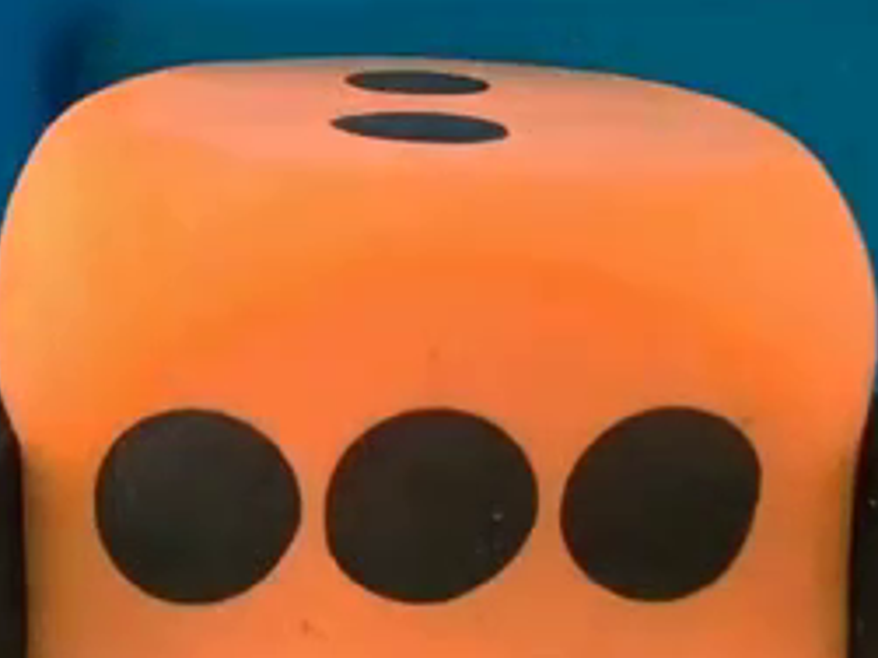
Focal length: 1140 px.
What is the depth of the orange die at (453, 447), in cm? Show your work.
Real span ≈ 6.6 cm
Edges: (22, 447), (855, 447)
Apparent span = 855 − 22 = 833 px
Distance from the camera = focal length × real span / apparent span = 1140 × 6.6 / 833 = 9.0 cm
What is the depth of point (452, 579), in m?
0.09
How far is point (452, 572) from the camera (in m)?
0.09
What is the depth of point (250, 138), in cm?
9.0
